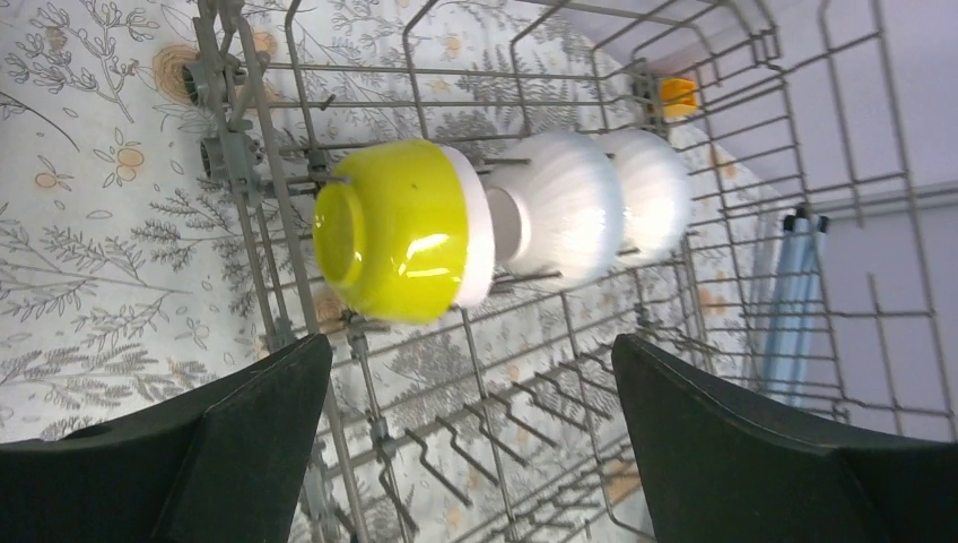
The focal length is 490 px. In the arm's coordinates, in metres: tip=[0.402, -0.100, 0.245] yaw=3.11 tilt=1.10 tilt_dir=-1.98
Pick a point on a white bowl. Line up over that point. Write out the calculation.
White bowl: at (653, 174)
Where the gripper would land: (280, 332)
Offset right in the picture ~ 0.228 m
Offset up in the picture ~ 0.119 m
Picture right, in the arm's axes = (cos(yaw), sin(yaw)) = (cos(3.11), sin(3.11)) = (-1.000, 0.032)
Picture up, in the arm's axes = (-sin(yaw), cos(yaw)) = (-0.032, -1.000)
Move = offset right * picture right + offset up * picture up = 0.228 * (-1.000, 0.032) + 0.119 * (-0.032, -1.000) = (-0.232, -0.112) m
Goal = tip + move = (0.402, -0.100) + (-0.232, -0.112) = (0.170, -0.212) m
Length of the move = sqrt((-0.232)**2 + (-0.112)**2) = 0.258 m
Lined up before the move (within 0.02 m)? 0.258 >= 0.02, so no
